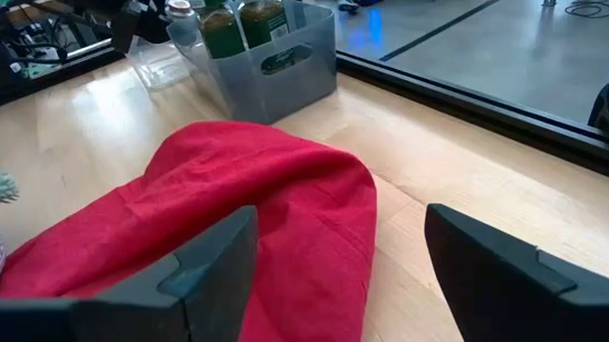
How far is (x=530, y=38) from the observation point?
227.7cm

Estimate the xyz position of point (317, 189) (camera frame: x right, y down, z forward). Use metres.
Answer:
(0.008, 0.011, 0.213)

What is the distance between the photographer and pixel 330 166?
8.55 inches

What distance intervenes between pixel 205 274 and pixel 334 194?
0.151m

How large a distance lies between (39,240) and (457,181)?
0.327 m

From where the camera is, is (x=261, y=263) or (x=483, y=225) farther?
(x=261, y=263)

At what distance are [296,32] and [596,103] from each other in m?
0.255

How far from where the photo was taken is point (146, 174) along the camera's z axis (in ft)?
1.029

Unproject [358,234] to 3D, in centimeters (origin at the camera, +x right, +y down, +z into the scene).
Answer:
(3.0, 3.4, 19.7)

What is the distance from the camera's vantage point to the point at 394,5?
10.750 feet

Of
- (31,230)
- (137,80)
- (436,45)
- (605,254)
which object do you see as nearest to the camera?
(605,254)

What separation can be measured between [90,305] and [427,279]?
202 millimetres

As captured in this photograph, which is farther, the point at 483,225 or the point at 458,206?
the point at 458,206

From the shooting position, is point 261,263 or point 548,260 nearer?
point 548,260

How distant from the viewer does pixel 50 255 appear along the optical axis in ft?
0.856

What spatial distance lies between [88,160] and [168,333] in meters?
0.405

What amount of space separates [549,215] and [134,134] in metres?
0.410

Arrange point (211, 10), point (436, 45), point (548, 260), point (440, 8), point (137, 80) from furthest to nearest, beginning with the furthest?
point (440, 8) > point (436, 45) > point (137, 80) > point (211, 10) > point (548, 260)

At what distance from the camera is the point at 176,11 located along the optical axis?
477 mm

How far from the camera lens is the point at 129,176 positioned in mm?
354

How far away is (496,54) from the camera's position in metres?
2.201

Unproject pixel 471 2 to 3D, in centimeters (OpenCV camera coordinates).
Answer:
(141.3, -142.4, 295.8)

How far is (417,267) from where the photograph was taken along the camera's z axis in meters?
0.215
